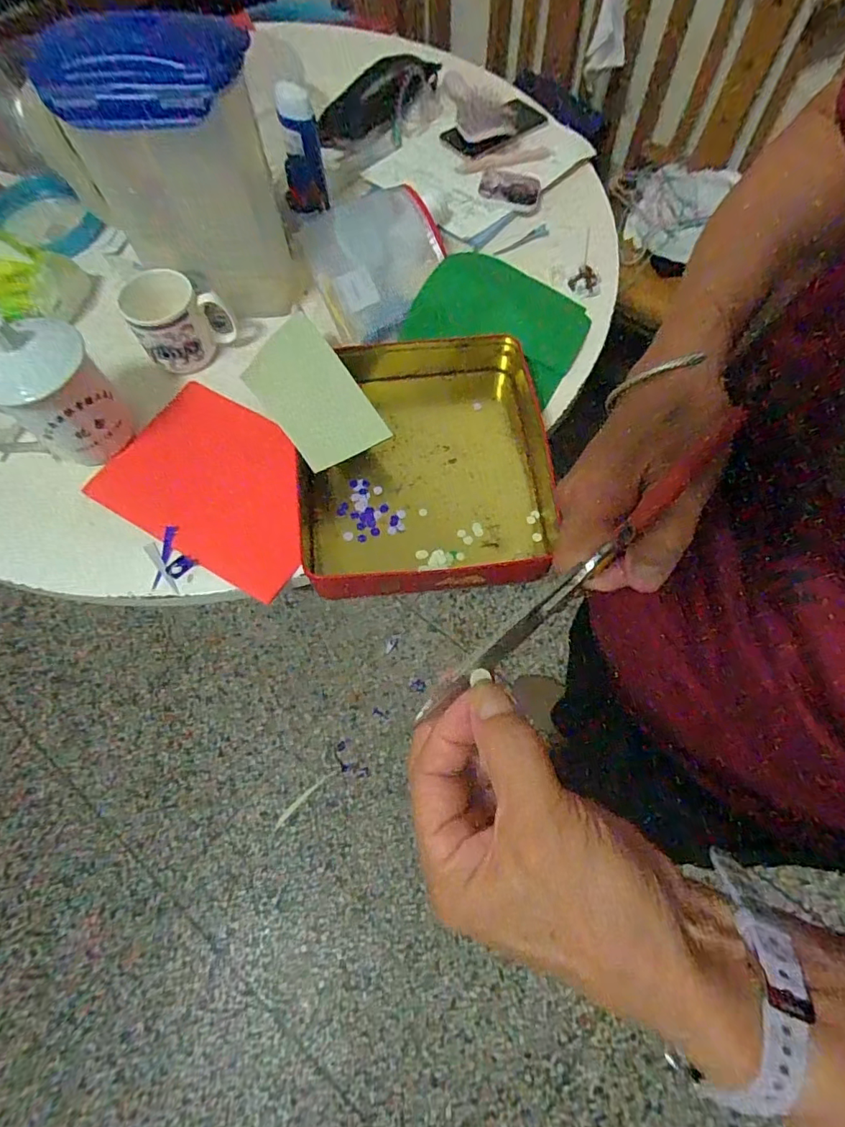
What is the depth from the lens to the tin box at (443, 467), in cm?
54.8
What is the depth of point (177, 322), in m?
0.560
